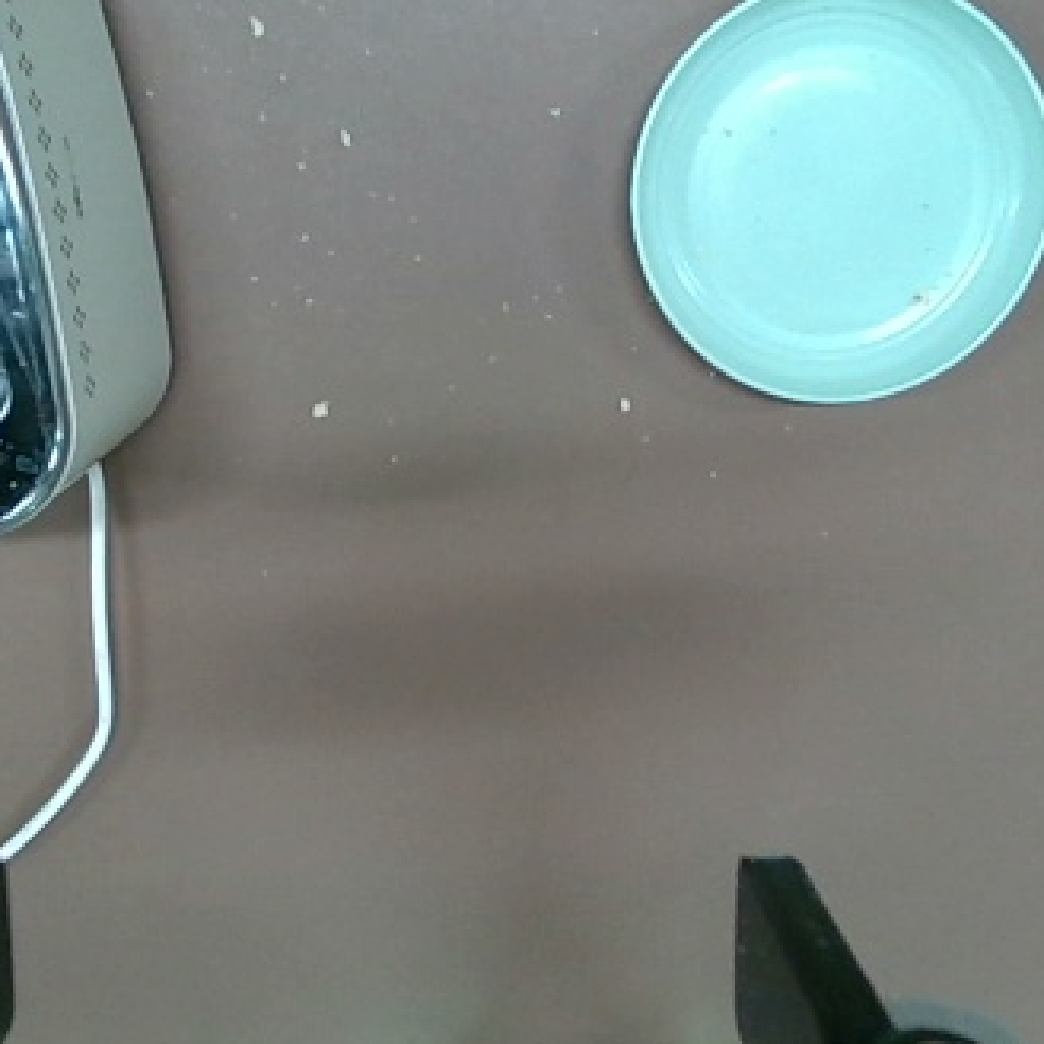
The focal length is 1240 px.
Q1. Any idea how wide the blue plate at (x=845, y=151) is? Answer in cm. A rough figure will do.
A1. The true width of the blue plate at (x=845, y=151) is 20 cm.

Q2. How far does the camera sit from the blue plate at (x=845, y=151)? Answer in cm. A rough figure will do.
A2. The blue plate at (x=845, y=151) appears at a camera distance of 58 cm.

